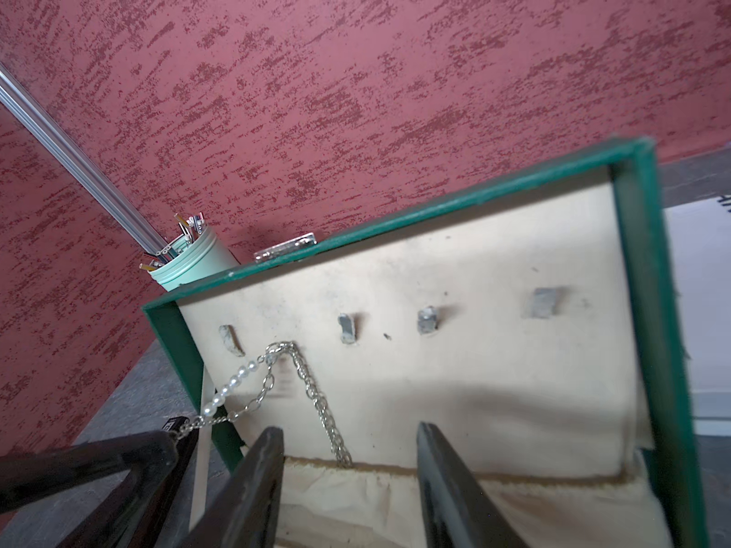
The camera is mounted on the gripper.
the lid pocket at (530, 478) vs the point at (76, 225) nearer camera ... The lid pocket at (530, 478)
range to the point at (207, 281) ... 16.4 cm
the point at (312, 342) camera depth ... 16.3 cm
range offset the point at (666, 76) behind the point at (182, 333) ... 15.7 cm
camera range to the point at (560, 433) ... 13.2 cm
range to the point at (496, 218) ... 11.3 cm
